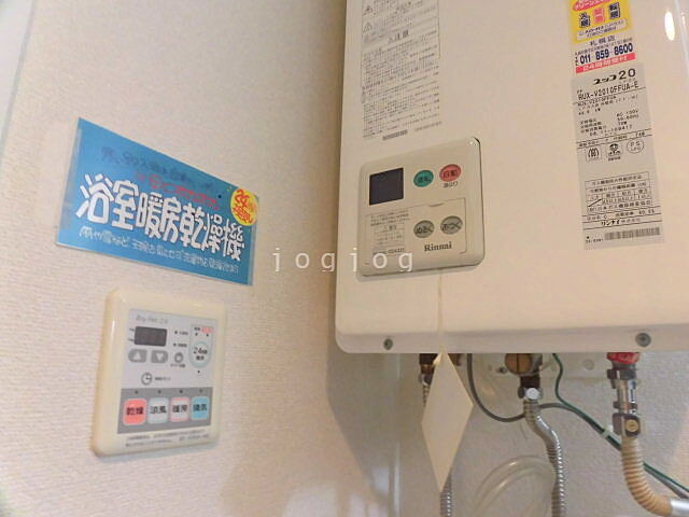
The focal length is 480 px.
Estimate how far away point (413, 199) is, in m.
0.461
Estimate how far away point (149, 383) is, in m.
0.384
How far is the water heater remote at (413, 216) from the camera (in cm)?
46.9
